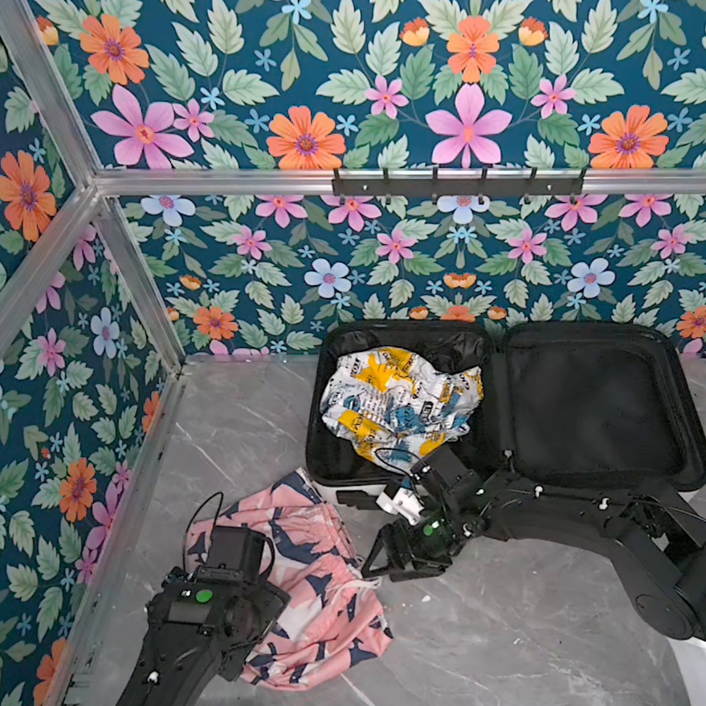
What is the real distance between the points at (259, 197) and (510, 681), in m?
0.855
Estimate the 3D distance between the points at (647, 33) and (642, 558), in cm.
70.2
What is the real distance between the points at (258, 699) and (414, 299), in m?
0.733
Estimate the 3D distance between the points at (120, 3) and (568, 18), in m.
0.586
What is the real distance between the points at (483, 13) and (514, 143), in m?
0.187
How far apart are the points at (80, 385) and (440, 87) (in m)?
0.730
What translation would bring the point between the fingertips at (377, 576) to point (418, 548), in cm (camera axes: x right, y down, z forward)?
6.3, -5.6, -6.2
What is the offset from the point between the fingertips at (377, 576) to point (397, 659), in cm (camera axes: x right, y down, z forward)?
3.2, 11.0, -3.6
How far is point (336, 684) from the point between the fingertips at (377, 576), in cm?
15.8
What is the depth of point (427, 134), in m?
0.899
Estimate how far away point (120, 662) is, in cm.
84.6
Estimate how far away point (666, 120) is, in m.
0.886
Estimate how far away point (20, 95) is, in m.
0.809
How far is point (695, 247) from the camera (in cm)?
105.3
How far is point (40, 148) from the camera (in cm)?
85.3
